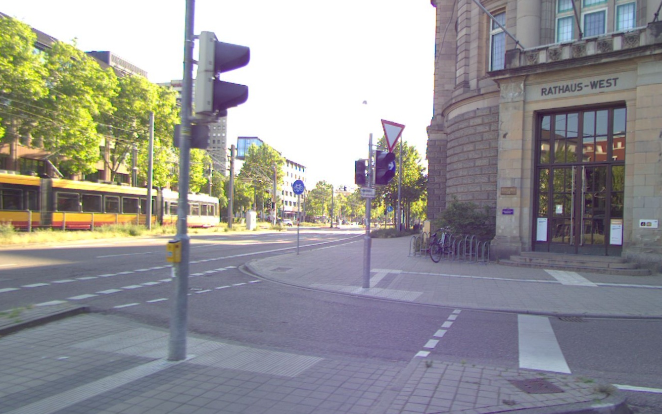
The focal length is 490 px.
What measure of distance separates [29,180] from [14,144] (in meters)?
32.8

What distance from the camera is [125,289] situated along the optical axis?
9.28 m

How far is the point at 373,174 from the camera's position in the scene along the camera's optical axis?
11.2 metres

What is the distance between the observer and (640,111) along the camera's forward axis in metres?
15.2

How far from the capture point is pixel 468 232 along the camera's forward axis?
20.7 meters

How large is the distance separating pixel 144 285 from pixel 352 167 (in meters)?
5.00

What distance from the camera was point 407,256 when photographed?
58.2ft

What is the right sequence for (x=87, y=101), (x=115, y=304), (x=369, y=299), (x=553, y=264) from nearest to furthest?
1. (x=115, y=304)
2. (x=369, y=299)
3. (x=553, y=264)
4. (x=87, y=101)

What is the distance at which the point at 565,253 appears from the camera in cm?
1612

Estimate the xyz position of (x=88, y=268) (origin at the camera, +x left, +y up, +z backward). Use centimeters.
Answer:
(590, -146, -1230)

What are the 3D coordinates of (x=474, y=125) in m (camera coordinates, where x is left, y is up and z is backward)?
(-6.20, 3.36, -20.69)

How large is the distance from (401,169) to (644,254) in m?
51.6

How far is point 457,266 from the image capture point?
15205mm

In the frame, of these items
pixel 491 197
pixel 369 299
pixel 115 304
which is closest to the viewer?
pixel 115 304

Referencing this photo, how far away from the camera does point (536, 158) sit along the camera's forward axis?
60.7 feet

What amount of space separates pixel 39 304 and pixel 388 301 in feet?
18.0

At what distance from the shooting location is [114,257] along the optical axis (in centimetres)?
1500

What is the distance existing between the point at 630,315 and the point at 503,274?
5.37 metres

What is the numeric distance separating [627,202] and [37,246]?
19.8m

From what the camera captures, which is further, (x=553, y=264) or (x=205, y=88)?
(x=553, y=264)

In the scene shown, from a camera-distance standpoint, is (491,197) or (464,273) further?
(491,197)

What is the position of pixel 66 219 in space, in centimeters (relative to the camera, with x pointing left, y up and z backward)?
(1740, -79, -3347)

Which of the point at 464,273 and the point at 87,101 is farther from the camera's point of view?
the point at 87,101
